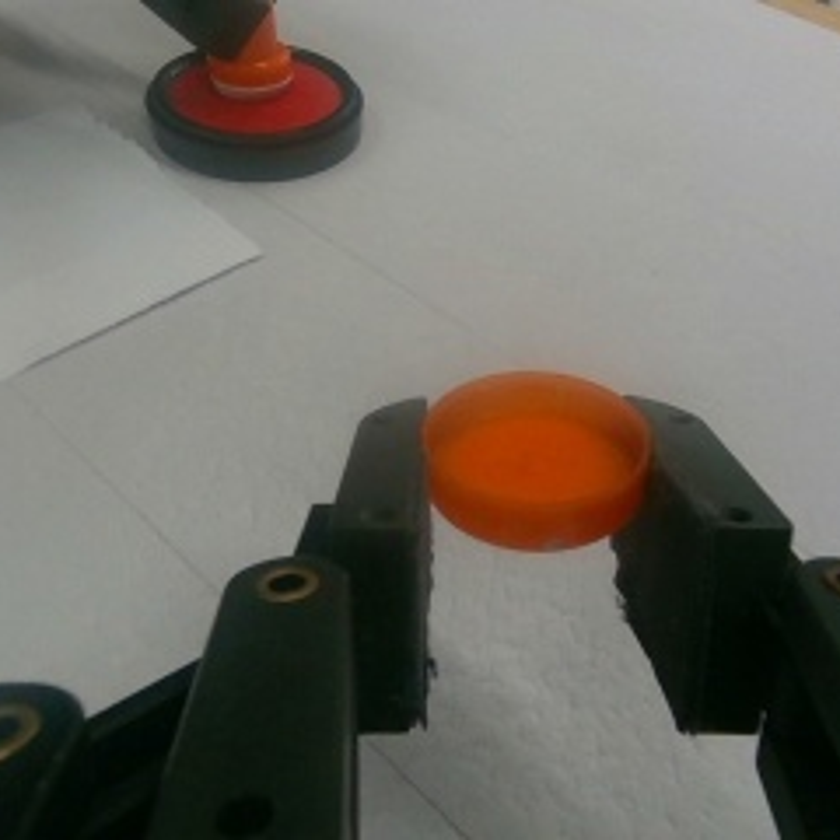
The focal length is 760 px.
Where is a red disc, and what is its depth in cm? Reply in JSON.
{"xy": [306, 103], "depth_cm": 24.4}
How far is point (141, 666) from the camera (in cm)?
13.4
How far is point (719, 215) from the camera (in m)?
0.249
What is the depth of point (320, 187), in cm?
23.6
